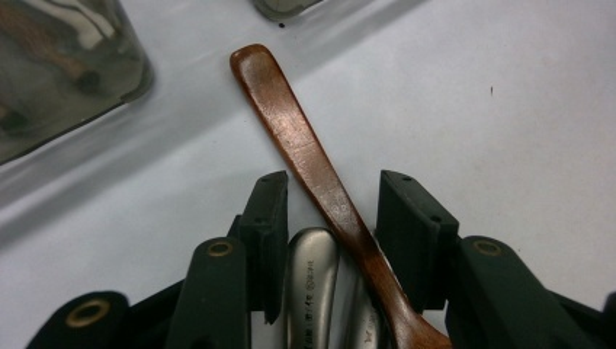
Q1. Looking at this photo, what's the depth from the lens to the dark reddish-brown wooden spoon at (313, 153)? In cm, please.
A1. 12

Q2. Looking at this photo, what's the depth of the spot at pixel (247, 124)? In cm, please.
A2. 12

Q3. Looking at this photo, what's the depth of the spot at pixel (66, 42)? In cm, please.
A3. 7

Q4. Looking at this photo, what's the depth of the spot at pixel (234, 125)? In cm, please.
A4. 11

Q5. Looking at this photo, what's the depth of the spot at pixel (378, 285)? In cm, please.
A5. 11

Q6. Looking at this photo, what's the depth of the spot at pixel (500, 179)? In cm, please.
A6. 13

